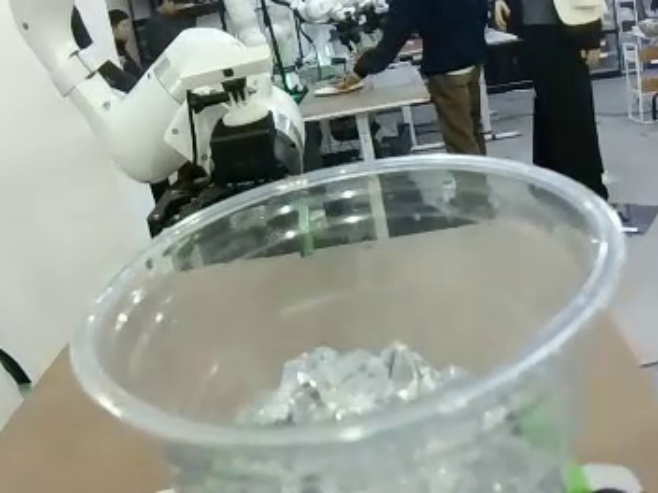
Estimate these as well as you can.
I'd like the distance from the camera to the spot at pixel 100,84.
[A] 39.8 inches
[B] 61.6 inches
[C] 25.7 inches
[C]
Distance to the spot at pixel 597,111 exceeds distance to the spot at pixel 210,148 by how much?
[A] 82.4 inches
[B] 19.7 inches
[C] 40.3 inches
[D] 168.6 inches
[D]
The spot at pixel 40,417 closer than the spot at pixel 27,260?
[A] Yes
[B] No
[A]
